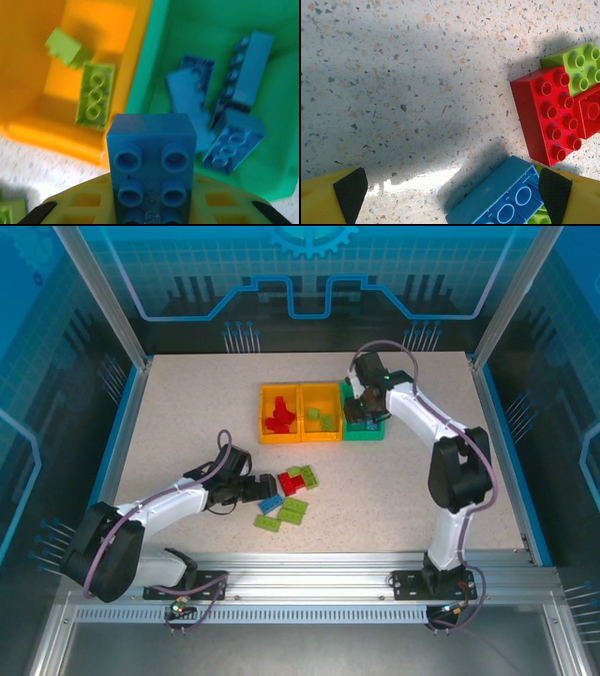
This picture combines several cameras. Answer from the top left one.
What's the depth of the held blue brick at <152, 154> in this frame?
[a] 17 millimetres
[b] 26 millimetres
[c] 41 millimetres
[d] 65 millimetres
[d]
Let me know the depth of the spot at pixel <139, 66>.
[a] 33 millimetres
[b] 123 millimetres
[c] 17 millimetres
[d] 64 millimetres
[b]
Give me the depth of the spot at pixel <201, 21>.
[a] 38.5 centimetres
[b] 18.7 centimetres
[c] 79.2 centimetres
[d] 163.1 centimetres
[b]
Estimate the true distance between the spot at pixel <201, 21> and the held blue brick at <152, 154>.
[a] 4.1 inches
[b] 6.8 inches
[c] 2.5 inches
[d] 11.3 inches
[b]
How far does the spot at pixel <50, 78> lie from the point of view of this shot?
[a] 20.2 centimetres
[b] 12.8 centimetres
[a]
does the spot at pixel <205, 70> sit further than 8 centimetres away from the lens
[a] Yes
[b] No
[a]
